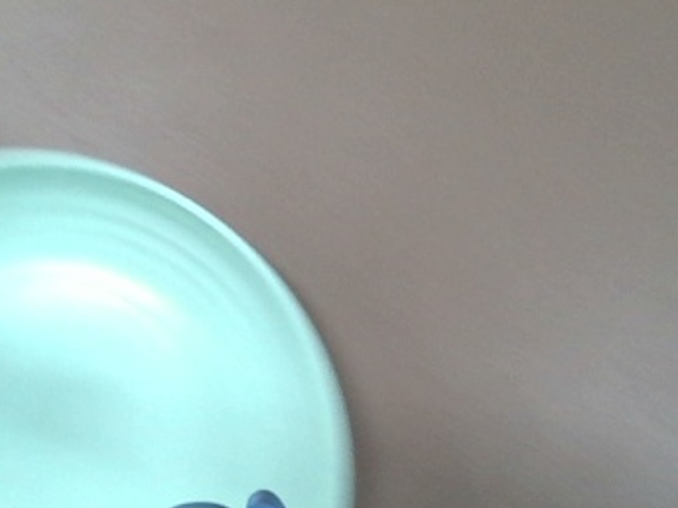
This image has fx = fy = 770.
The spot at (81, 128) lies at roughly 258 mm from the camera.
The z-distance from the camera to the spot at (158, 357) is 251 mm.
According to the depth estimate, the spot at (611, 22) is 277 mm from the camera.
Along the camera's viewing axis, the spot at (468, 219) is 269 mm out.
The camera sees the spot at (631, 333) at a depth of 272 mm.
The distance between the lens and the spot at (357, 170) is 266 mm.
